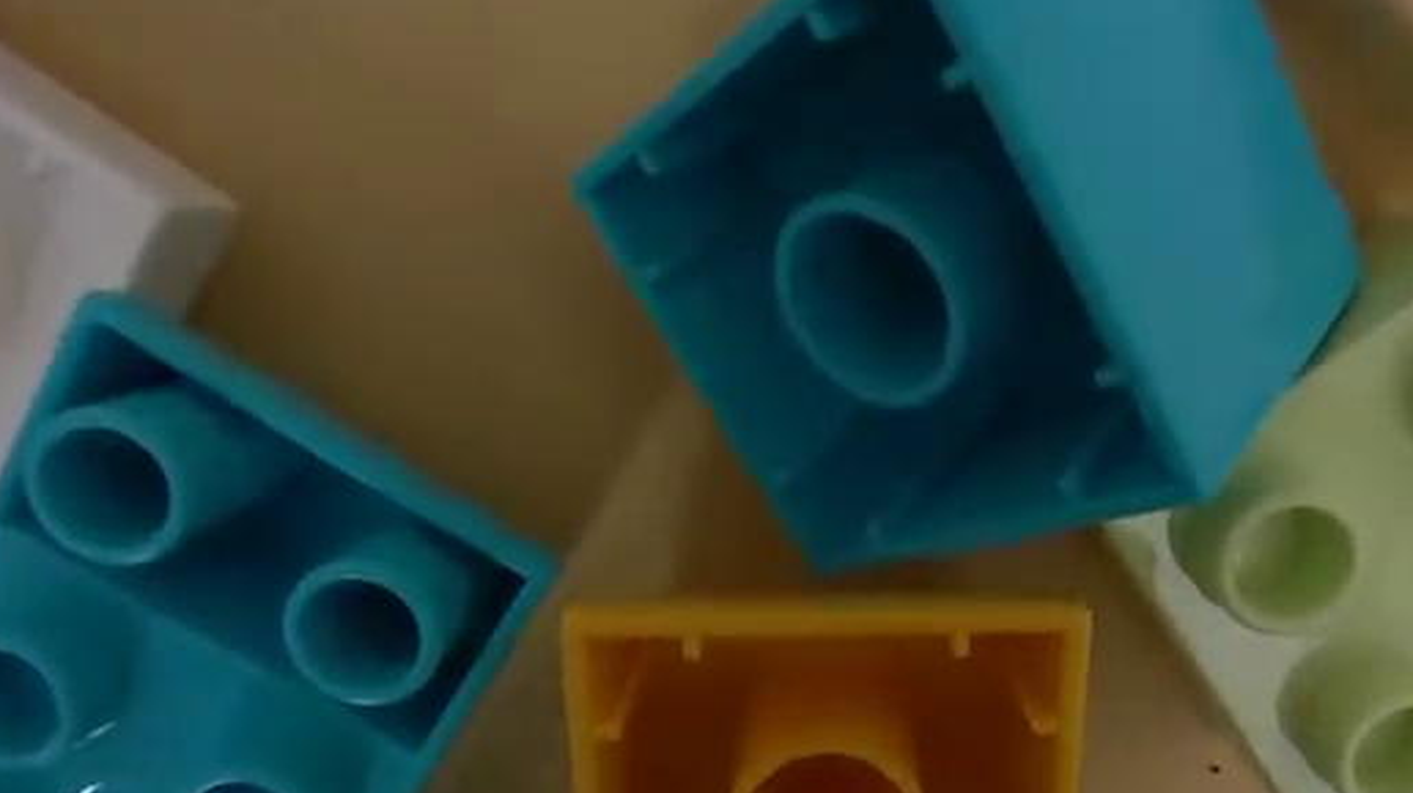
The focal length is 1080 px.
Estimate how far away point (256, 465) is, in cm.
6.6
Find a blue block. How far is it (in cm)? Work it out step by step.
Location: (884, 267)
Opposite edges: (713, 408), (1276, 51)
Size in pixels = √((1276 - 713)² + (408 - 51)²) = 667 px
Actual size ≈ 4.0 cm
Distance = focal length · actual size / size in pixels = 1080 · 4.0 / 667 = 6.5 cm
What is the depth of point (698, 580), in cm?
8.8
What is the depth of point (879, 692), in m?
0.07
